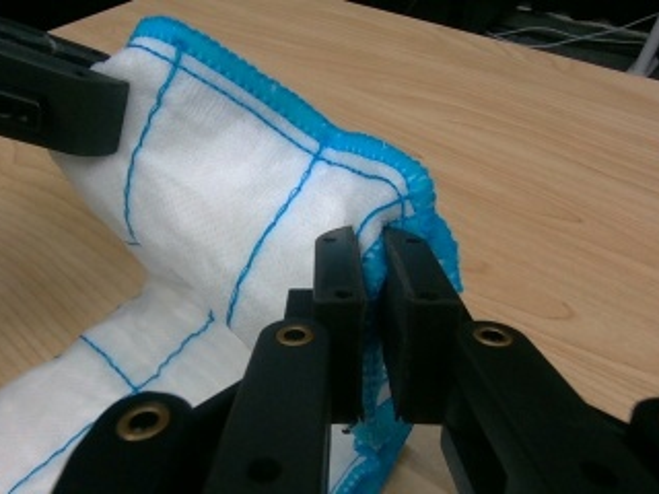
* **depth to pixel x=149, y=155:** 11.3 cm
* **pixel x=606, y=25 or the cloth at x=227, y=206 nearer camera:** the cloth at x=227, y=206
